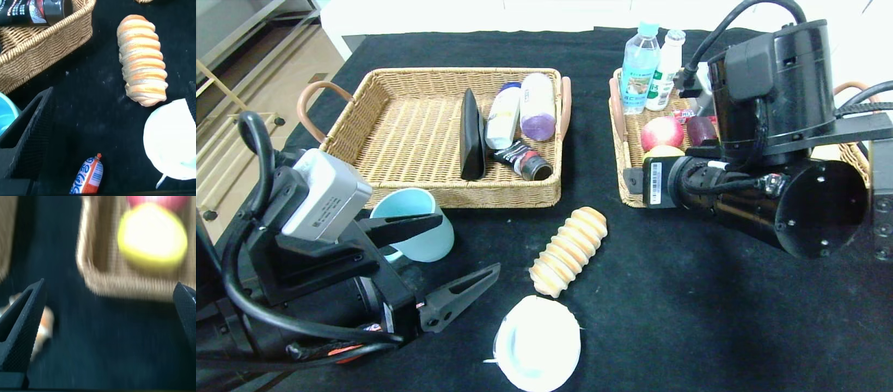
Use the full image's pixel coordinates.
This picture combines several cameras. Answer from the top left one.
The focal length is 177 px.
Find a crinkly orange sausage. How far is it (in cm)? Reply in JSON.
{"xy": [88, 175], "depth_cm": 19.6}
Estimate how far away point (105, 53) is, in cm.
28.1
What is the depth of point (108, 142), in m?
0.237
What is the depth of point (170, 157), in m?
0.229
